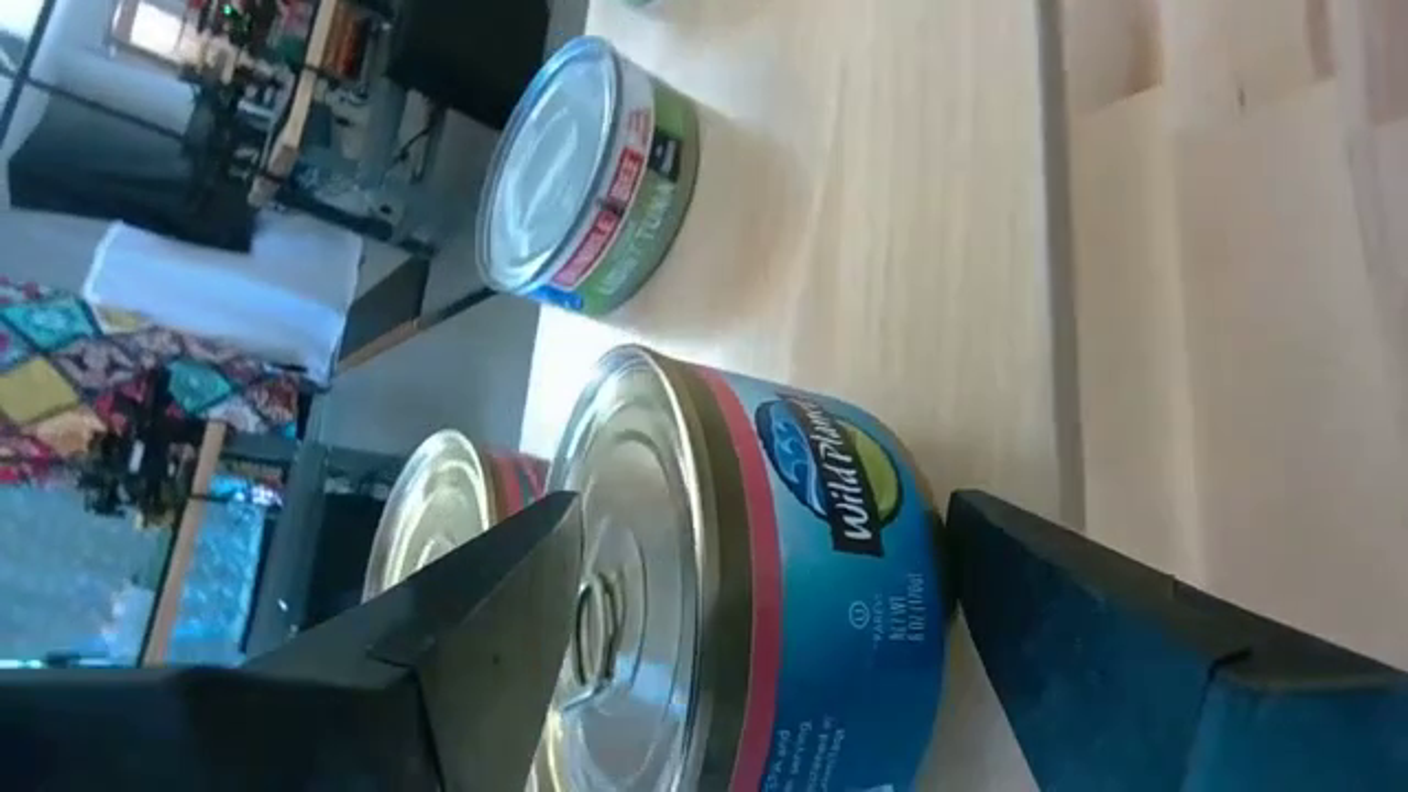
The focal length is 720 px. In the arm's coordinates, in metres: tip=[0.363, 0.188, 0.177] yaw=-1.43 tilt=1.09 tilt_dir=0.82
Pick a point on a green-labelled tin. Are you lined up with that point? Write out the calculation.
Green-labelled tin: at (588, 188)
Spot straight below the gripper: (774, 526)
Gap right in the picture ≈ -0.071 m
Gap up in the picture ≈ 0.112 m
Picture right, in the arm's axes = (cos(yaw), sin(yaw)) = (cos(-1.43), sin(-1.43)) = (0.140, -0.990)
Picture up, in the arm's axes = (-sin(yaw), cos(yaw)) = (0.990, 0.140)
Move = gap right * picture right + gap up * picture up = -0.071 * (0.140, -0.990) + 0.112 * (0.990, 0.140) = (0.101, 0.086) m
New position = tip + move = (0.363, 0.188) + (0.101, 0.086) = (0.464, 0.274) m
Length of the move = sqrt(0.101^2 + 0.086^2) = 0.133 m
Lined up (within 0.02 m)? 0.133 >= 0.02, so no
